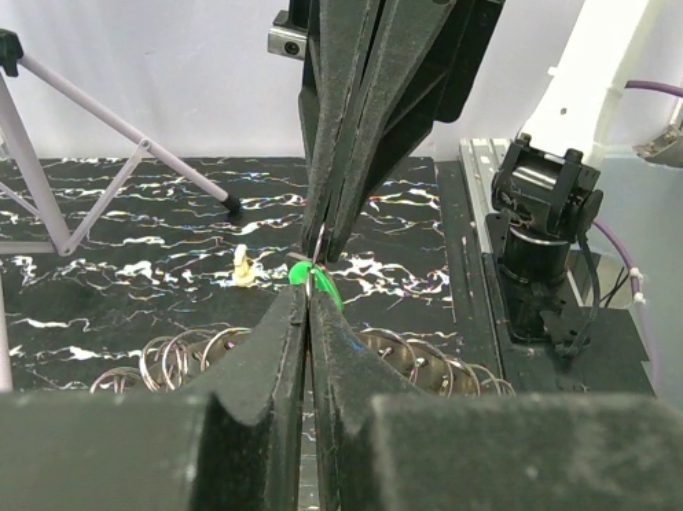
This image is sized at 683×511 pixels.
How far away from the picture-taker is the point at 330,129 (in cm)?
14.8

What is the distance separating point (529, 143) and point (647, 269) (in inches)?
8.61

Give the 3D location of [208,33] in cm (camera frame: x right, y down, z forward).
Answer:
(-17.9, -29.9, 70.3)

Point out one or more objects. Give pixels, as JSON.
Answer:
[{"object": "green key", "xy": [325, 278]}]

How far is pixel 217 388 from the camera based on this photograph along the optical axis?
0.08 metres

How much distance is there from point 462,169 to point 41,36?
0.62 m

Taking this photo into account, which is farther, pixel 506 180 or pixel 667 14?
pixel 667 14

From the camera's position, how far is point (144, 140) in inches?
22.11

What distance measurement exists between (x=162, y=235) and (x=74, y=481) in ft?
2.15

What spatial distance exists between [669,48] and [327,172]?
728mm

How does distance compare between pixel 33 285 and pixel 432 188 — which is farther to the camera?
pixel 432 188

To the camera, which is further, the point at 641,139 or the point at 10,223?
the point at 641,139

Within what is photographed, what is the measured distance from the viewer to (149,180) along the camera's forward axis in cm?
75.4

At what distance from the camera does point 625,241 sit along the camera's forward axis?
0.62 m

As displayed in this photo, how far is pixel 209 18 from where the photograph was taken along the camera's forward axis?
2.264ft

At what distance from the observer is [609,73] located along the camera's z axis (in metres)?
0.44

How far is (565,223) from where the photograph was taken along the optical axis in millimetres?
482

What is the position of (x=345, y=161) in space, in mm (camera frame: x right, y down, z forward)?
(1, -26, 150)
